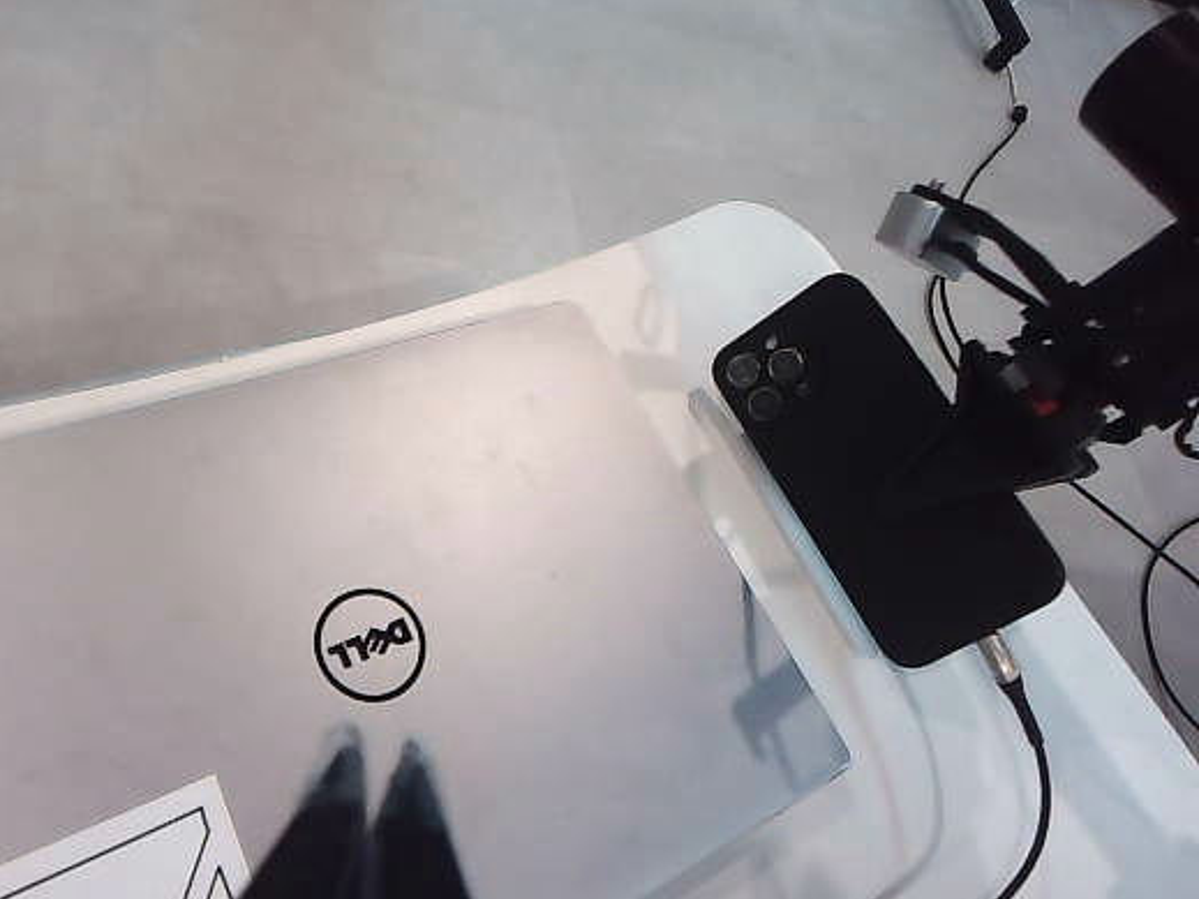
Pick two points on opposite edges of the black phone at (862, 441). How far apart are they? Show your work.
True size ≈ 16.2 cm
Edge pixels: (776, 312), (989, 631)
Size in pixels = √((989 − 776)² + (631 − 312)²) = 384 px
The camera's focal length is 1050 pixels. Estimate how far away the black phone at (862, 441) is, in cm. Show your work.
Depth = focal length × true size / size in pixels = 1050 × 16.2 / 384 = 44.3 cm
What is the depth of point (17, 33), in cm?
140.7
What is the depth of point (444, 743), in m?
0.359
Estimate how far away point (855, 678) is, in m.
0.454
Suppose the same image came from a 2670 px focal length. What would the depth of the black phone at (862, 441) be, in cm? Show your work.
Depth = focal length × true size / size in pixels = 2670 × 16.2 / 384 = 112.6 cm
